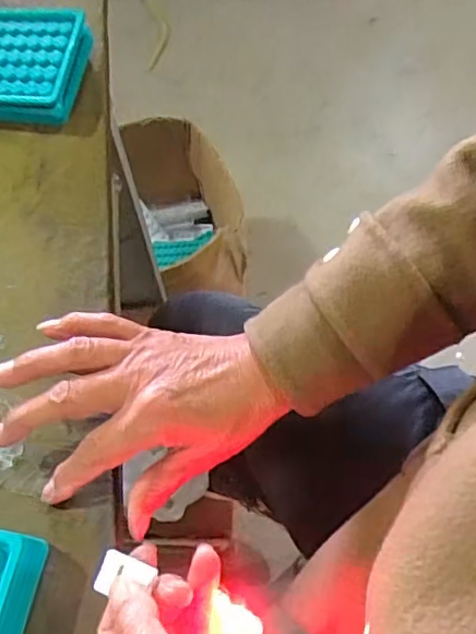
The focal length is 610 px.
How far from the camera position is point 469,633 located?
0.180 metres

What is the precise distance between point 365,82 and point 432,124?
316mm

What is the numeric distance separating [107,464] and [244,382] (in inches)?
3.36

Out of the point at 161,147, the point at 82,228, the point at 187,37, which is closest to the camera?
the point at 82,228

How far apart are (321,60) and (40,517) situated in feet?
4.924

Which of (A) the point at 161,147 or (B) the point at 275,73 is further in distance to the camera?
(B) the point at 275,73

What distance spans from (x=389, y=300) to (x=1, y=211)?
282mm

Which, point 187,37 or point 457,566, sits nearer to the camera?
point 457,566

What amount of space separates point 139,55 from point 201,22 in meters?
0.182

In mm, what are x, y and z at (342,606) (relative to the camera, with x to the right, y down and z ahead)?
(58, 162, 338)

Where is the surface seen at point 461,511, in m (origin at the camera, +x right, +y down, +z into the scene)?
(0.071, 0.062, 0.195)

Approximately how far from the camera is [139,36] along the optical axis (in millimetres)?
1539

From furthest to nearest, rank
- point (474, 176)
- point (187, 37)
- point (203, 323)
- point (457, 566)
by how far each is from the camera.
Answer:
point (187, 37) > point (203, 323) > point (474, 176) > point (457, 566)

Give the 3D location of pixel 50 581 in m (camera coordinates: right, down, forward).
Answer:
(-0.101, 0.143, 0.325)

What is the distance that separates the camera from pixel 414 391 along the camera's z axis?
46.1 centimetres

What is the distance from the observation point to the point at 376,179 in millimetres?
1366

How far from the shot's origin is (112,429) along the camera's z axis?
32.3 cm

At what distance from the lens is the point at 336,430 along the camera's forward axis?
456 millimetres

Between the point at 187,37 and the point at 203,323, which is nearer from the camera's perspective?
the point at 203,323

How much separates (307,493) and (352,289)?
0.201 m

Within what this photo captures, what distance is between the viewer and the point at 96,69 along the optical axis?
49.8cm

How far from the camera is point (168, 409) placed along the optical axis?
319mm

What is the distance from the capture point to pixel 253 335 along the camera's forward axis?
1.149 feet
